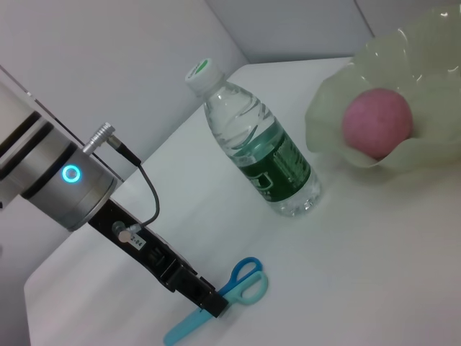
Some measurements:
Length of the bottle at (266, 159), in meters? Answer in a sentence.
In the real world, the longest dimension of the bottle at (266, 159) is about 0.180 meters.

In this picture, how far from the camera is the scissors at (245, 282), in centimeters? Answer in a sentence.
The distance from the camera to the scissors at (245, 282) is 41.7 centimeters.

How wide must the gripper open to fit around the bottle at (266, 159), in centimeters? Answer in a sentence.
For the bottle at (266, 159), the width is 5.8 centimeters.

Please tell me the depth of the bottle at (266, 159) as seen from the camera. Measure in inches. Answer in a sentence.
The camera is separated from the bottle at (266, 159) by 16.0 inches.

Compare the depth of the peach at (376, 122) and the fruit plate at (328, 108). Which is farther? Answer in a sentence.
Ranking the peach at (376, 122) and the fruit plate at (328, 108) by depth, the farther comes out as the fruit plate.

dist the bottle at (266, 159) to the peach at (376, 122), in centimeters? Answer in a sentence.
Measured point to point, the bottle at (266, 159) and the peach at (376, 122) are 10.4 centimeters apart.

